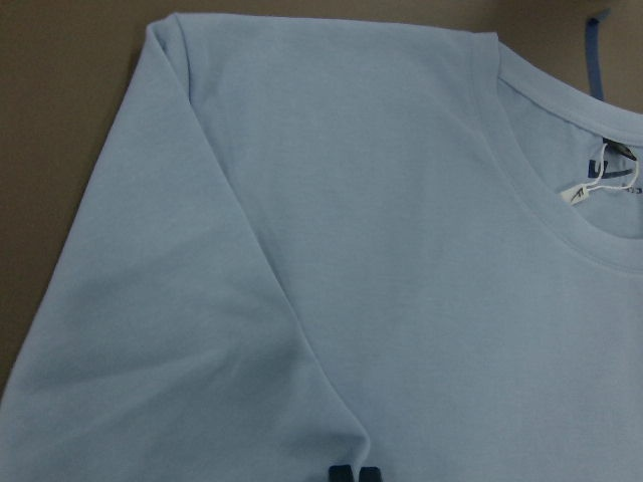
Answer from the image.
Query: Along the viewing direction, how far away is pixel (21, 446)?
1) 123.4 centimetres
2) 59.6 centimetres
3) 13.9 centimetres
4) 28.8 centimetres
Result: 3
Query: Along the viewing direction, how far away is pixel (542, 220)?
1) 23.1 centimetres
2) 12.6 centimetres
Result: 1
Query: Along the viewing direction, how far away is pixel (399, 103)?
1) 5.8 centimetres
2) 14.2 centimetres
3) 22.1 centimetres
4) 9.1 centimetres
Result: 3
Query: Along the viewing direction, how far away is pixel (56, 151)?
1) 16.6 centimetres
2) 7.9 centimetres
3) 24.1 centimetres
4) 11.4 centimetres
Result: 1
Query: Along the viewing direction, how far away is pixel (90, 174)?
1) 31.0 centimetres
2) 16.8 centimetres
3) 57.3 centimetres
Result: 2
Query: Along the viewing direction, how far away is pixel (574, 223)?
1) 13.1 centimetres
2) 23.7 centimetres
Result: 2
